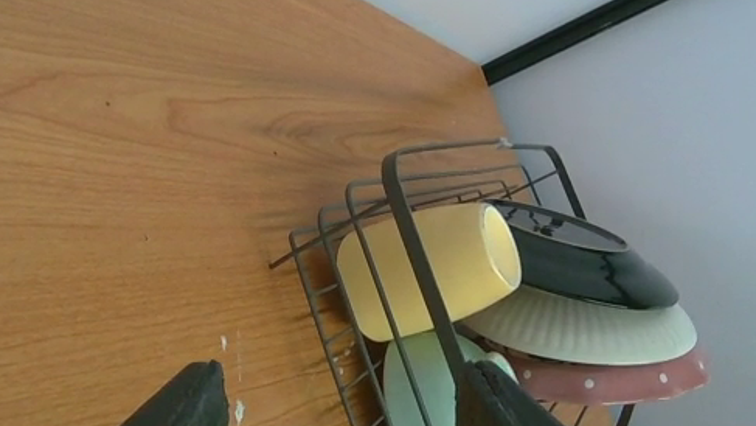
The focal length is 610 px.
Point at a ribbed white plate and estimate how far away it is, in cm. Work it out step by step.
Location: (537, 322)
Endpoints: (576, 361), (583, 302)
Apparent size = sqrt((583 - 576)**2 + (361 - 302)**2) = 59 px
True size ~ 4.5 cm
Distance from the camera = focal length * true size / apparent size = 610 * 4.5 / 59 = 46.5 cm
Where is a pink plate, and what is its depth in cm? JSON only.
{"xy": [547, 378], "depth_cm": 45.3}
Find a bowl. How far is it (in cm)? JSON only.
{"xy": [578, 260], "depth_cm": 46.8}
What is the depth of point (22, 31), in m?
0.312
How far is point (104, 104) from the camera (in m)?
0.338
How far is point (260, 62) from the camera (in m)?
0.477
